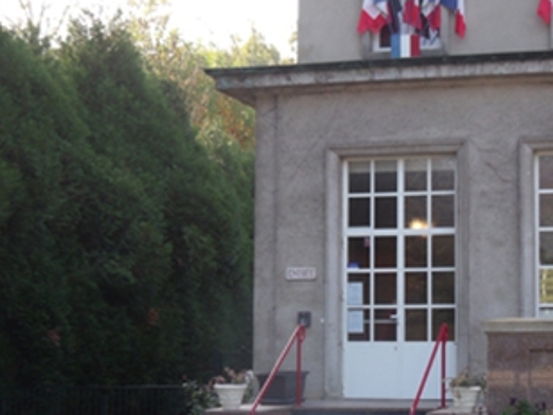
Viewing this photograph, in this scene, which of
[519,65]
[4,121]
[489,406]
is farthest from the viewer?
[4,121]

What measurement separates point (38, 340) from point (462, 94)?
11498mm

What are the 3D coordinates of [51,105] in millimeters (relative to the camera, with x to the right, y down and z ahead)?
(-4467, -2027, 27189)

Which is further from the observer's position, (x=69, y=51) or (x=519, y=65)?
(x=69, y=51)

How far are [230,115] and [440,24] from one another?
31.4 metres

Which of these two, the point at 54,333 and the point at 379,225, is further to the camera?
the point at 54,333

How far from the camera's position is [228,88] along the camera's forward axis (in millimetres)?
18557

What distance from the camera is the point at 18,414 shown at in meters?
24.7

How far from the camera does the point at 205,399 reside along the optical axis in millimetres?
19770

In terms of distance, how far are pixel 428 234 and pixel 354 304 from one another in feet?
4.49

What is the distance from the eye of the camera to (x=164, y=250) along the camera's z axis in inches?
1113

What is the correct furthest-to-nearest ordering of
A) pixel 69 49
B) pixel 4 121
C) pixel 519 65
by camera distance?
pixel 69 49, pixel 4 121, pixel 519 65

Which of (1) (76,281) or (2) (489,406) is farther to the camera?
(1) (76,281)

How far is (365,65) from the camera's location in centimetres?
1786

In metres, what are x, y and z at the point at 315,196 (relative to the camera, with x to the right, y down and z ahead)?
(0.52, -0.14, 18.09)

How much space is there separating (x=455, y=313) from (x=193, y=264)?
1305 centimetres

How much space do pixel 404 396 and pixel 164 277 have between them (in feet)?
37.4

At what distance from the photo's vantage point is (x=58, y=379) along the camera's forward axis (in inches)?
1034

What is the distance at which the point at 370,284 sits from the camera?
59.2ft

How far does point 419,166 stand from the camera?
18.1m

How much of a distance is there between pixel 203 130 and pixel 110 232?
16543 millimetres

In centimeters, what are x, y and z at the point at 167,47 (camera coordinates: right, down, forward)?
(-379, -560, 4779)

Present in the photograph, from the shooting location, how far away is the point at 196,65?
1891 inches
